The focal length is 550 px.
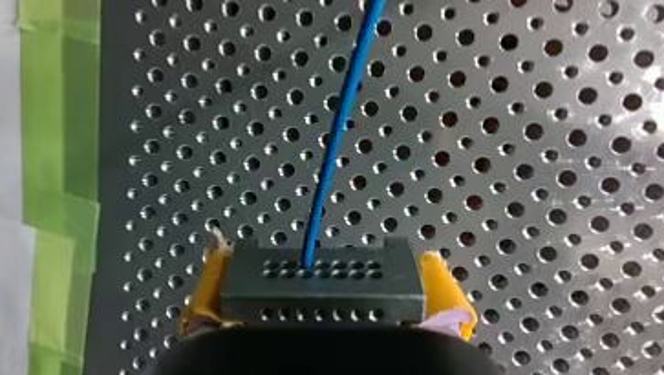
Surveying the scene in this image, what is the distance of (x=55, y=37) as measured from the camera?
0.31 meters

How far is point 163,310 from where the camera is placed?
13.16 inches

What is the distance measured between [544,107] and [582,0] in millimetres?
50

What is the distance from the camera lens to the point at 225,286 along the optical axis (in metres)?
0.11

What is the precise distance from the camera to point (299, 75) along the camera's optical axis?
28.7cm

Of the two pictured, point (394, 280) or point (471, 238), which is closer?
point (394, 280)

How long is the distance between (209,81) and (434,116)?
12.1cm

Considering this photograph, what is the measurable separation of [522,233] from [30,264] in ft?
0.97

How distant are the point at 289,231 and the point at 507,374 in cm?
14.1

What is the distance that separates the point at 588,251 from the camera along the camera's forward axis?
280mm

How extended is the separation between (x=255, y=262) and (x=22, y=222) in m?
0.28

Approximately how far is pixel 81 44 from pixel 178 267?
0.14 metres

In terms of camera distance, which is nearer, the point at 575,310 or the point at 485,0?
the point at 485,0

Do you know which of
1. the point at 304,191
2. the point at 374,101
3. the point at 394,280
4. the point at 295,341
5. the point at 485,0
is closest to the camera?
the point at 295,341

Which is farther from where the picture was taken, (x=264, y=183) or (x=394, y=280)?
(x=264, y=183)

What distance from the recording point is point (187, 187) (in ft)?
1.04

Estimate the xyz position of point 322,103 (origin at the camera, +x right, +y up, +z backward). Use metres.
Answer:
(-0.005, 0.044, -0.288)

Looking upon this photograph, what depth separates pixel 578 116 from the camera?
0.877ft

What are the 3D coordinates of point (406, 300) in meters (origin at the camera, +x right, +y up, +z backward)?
(0.015, -0.022, -0.108)

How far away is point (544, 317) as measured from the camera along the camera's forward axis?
292mm

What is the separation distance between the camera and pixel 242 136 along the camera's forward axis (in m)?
0.30

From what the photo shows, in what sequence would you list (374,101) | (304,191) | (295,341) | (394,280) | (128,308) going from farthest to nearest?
(128,308)
(304,191)
(374,101)
(394,280)
(295,341)

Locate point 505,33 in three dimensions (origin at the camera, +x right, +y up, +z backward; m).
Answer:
(0.082, 0.073, -0.265)
